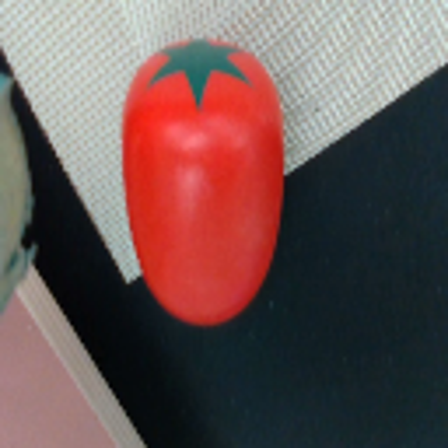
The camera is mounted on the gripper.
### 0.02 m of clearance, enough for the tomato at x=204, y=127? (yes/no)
no

